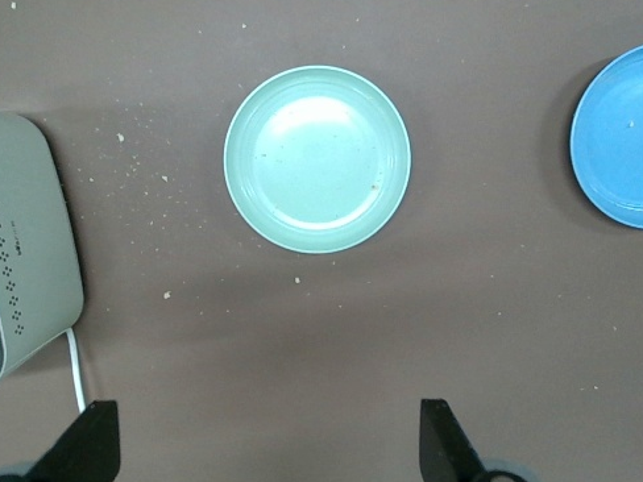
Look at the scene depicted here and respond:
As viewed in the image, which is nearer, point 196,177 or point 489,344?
point 196,177

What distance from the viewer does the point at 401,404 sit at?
2.015ft

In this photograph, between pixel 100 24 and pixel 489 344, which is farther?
pixel 489 344

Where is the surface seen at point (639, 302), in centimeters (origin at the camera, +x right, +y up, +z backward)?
(36.4, -7.0, -59.7)

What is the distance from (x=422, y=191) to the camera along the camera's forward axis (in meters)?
0.568

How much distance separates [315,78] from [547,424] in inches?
19.11

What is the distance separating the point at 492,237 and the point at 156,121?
15.52 inches

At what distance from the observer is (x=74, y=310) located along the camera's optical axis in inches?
21.42

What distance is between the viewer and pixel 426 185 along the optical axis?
566 millimetres

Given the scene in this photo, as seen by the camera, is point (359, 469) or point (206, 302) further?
point (359, 469)

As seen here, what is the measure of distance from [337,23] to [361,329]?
0.341 m

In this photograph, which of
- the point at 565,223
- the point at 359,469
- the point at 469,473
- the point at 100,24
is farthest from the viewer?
the point at 359,469

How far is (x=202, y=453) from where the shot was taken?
62.0cm

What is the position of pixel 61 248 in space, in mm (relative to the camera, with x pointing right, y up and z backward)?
(-273, -8, -524)

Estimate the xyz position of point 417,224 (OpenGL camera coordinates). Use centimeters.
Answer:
(10.6, 1.9, -57.5)

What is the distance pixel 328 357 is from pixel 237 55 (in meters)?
0.354

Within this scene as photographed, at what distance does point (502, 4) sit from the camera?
53.2 centimetres

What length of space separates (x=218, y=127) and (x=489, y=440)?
48.5 centimetres

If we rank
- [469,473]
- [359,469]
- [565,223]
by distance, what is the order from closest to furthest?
[469,473] → [565,223] → [359,469]

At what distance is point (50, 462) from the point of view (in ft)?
0.380

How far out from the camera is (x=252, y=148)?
1.796 ft

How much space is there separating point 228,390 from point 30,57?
1.424 feet

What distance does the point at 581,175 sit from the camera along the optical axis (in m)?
0.551
